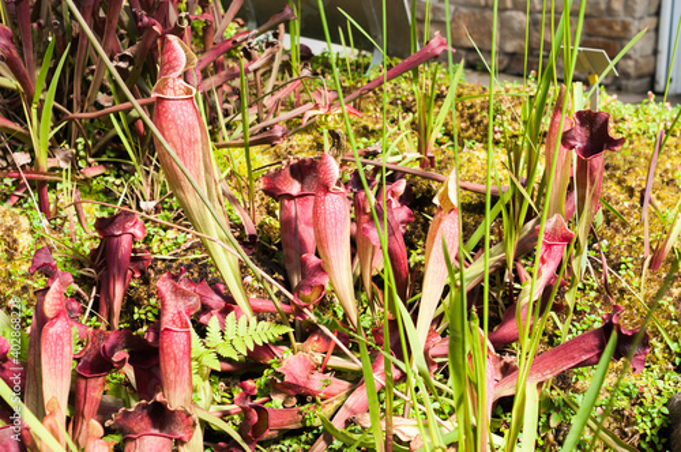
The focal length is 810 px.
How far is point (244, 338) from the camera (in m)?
0.812
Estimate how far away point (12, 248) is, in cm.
106.7
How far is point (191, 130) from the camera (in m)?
0.813
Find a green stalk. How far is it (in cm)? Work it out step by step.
Location: (247, 136)
Edge pixels: (240, 57), (252, 219)
Size in pixels = sqrt((252 - 240)**2 + (219 - 57)**2) = 162 px
Real size ~ 18.4 cm
Distance from the camera = focal length * real size / size in pixels = 810 * 18.4 / 162 = 92.0 cm
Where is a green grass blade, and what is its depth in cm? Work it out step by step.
Location: (616, 60)
Edge pixels: (587, 97), (646, 27)
Size in pixels = sqrt((646 - 587)**2 + (97 - 27)**2) = 92 px
Real size ~ 9.8 cm
Distance from the camera = focal length * real size / size in pixels = 810 * 9.8 / 92 = 86.3 cm
